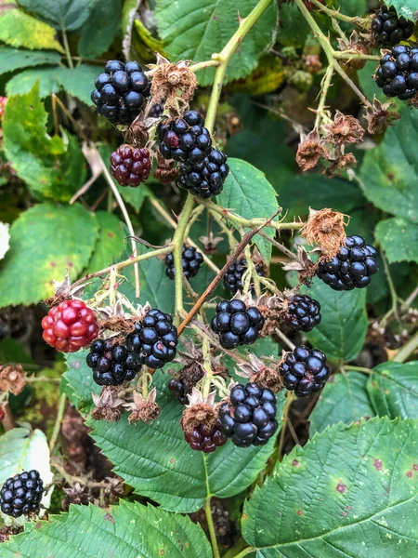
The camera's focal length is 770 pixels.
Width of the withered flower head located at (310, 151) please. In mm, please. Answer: 11
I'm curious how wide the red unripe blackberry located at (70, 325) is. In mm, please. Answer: 17
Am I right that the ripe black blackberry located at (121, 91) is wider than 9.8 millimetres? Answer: yes
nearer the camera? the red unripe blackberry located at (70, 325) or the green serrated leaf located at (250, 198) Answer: red unripe blackberry
